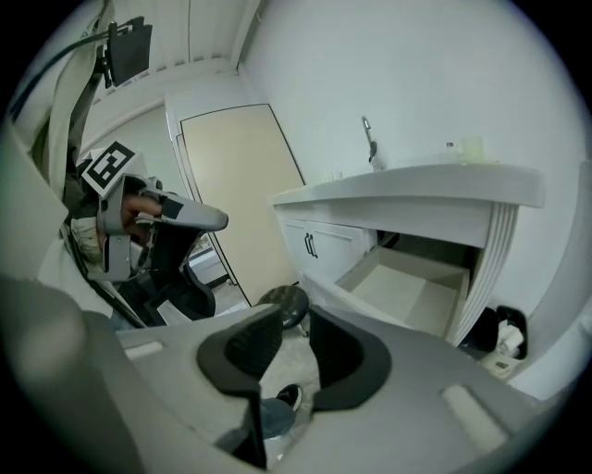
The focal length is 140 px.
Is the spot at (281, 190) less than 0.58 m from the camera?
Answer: no
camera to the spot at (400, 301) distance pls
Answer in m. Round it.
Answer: Somewhere near 0.27 m.
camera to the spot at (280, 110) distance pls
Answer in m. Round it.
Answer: Approximately 1.05 m.
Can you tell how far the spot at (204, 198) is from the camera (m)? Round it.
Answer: 0.96 m.
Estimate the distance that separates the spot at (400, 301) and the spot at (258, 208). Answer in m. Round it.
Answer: The distance is about 1.10 m.
